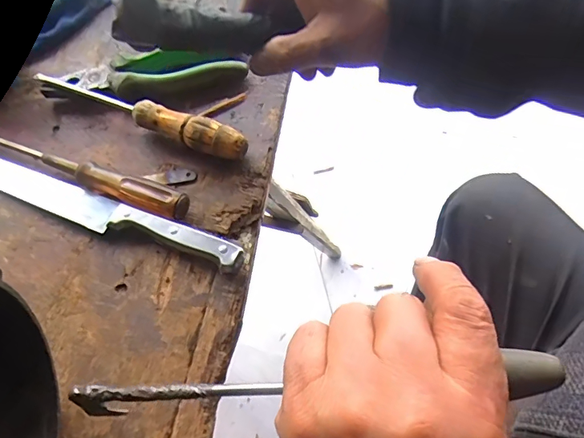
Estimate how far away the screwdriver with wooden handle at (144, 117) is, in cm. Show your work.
Endpoints: (35, 78), (248, 149)
Actual size ≈ 20.9 cm
Size in the image = √((248 - 35)² + (149 - 78)²) = 225 px
Focal length ≈ 450 px
Depth = focal length × actual size / size in the image = 450 × 20.9 / 225 = 41.8 cm
